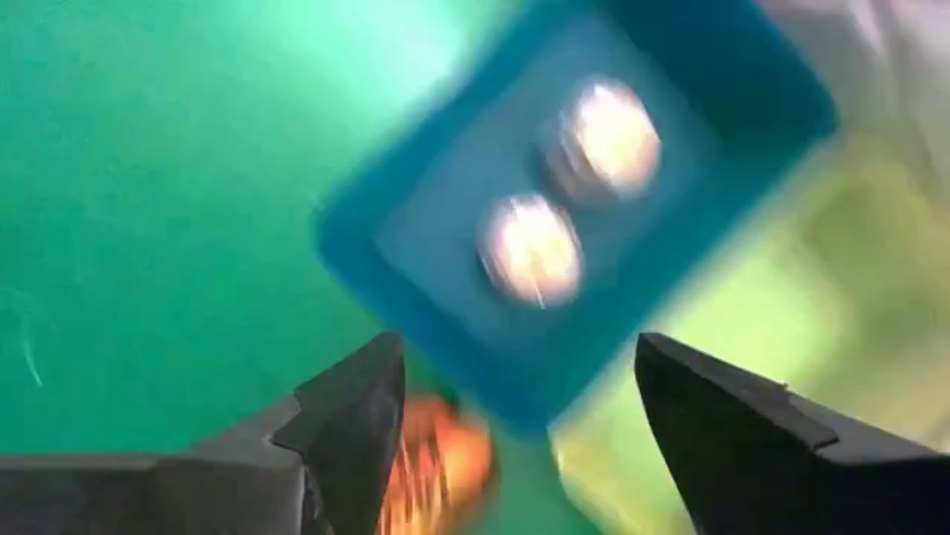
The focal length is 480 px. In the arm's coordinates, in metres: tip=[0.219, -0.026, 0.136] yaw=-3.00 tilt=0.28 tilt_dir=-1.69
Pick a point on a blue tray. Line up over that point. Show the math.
Blue tray: at (447, 223)
Where the gripper would land: (481, 282)
Offset right in the picture ~ -0.017 m
Offset up in the picture ~ 0.031 m
Picture right, in the arm's axes = (cos(yaw), sin(yaw)) = (cos(-3.00), sin(-3.00)) = (-0.990, -0.141)
Picture up, in the arm's axes = (-sin(yaw), cos(yaw)) = (0.141, -0.990)
Move = offset right * picture right + offset up * picture up = -0.017 * (-0.990, -0.141) + 0.031 * (0.141, -0.990) = (0.021, -0.028) m
Goal = tip + move = (0.219, -0.026) + (0.021, -0.028) = (0.240, -0.054) m
Length of the move = sqrt(0.021**2 + (-0.028)**2) = 0.035 m
Already lined up (within 0.02 m)? 0.035 >= 0.02, so no
